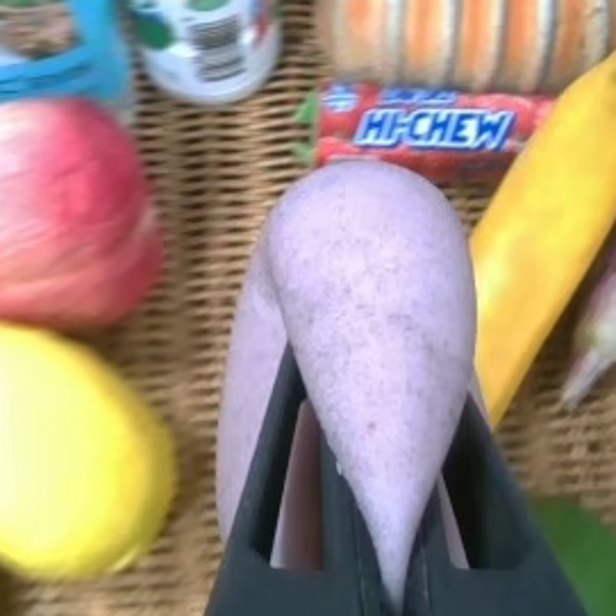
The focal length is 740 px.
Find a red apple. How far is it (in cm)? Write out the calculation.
Position in the image: (32, 237)
Endpoints: (34, 101), (34, 323)
Apparent span = 323 - 101 = 222 px
True span: about 6.0 cm
Distance = focal length * true span / apparent span = 740 * 6.0 / 222 = 20.0 cm
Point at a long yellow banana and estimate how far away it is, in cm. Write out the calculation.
Position in the image: (539, 235)
Endpoints: (517, 160), (615, 217)
Apparent span = sqrt((615 - 517)^2 + (217 - 160)^2) = 113 px
True span: about 3.3 cm
Distance = focal length * true span / apparent span = 740 * 3.3 / 113 = 21.6 cm
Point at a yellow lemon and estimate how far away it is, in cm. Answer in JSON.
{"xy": [32, 442], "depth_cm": 18.3}
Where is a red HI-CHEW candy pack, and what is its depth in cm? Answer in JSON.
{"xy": [453, 135], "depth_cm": 24.5}
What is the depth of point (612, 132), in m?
0.207
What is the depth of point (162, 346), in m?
0.250
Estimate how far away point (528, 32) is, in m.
0.235
